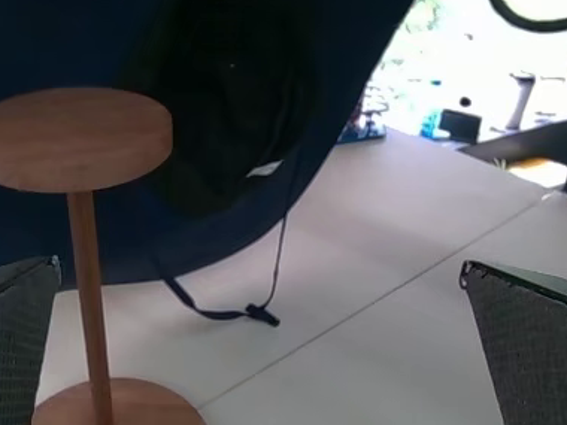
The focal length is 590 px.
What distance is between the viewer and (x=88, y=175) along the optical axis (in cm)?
22.7

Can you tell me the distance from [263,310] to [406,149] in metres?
0.434

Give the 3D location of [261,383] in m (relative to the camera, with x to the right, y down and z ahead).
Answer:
(-0.017, 0.131, 0.445)

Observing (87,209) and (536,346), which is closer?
(536,346)

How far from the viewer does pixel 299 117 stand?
1.314 feet

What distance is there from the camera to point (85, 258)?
0.873 feet

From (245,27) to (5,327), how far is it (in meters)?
0.303

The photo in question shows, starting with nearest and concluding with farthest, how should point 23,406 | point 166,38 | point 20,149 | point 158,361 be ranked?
point 23,406 → point 20,149 → point 166,38 → point 158,361

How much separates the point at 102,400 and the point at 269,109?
21.1 centimetres

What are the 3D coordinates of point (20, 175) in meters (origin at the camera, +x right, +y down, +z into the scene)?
(-0.103, -0.015, 0.218)

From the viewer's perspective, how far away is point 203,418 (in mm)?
404

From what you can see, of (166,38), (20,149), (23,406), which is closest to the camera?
(23,406)

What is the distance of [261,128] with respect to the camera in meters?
0.389

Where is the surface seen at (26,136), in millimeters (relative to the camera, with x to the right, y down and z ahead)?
(-105, -32, 230)

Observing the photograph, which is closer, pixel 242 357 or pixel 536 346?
pixel 536 346

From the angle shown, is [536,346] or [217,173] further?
[217,173]

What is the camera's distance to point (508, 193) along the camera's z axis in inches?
30.88

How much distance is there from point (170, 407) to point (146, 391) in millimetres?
23

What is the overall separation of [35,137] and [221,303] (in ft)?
1.021

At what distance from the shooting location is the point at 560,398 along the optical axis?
81mm

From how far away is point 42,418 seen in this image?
385 millimetres

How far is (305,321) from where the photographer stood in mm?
511

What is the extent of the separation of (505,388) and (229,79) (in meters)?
0.296
